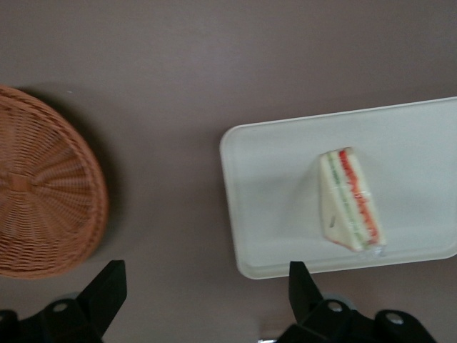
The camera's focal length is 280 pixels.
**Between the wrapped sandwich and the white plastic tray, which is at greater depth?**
white plastic tray

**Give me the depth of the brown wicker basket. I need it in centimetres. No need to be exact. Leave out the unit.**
43

